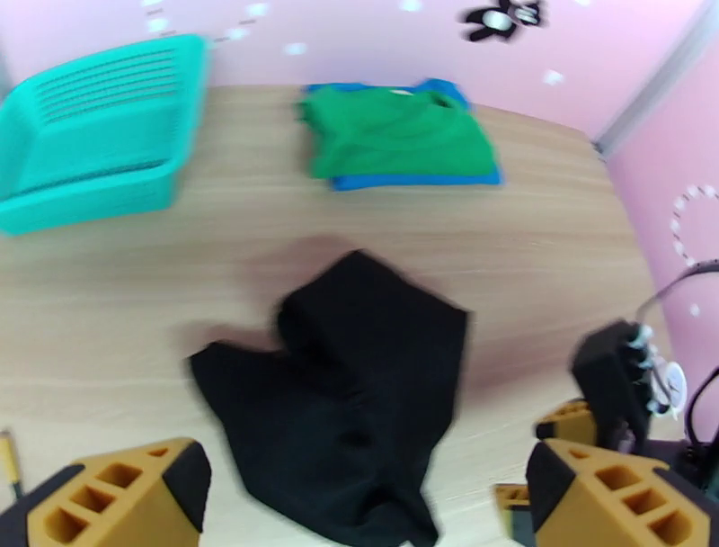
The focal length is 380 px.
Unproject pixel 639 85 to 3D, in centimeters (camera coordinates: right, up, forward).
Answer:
(57.9, 40.9, 53.2)

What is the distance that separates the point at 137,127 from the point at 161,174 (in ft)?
0.73

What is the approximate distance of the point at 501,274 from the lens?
1.502ft

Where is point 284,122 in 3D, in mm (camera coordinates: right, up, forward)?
(-109, 217, 478)

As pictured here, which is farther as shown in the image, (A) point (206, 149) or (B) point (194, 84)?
(A) point (206, 149)

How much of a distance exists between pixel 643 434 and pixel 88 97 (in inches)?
28.56

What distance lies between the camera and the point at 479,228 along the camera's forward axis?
47.9cm

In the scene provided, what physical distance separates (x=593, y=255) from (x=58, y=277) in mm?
752

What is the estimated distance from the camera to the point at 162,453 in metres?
0.08

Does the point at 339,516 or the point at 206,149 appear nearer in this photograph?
the point at 339,516

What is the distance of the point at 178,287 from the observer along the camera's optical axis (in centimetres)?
35.9

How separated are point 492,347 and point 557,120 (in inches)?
20.81

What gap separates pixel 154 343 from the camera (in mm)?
331

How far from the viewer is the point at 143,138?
0.42 metres

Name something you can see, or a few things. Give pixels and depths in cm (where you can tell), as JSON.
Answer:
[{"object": "folded green garment", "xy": [395, 135], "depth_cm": 43.4}, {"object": "teal mesh basket", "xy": [91, 135]}, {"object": "folded blue shirt", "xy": [418, 181], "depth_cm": 47.2}]

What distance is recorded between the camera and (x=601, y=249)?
53.3 centimetres

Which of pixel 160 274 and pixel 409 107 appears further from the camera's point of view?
pixel 409 107

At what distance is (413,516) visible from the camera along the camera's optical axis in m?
0.27
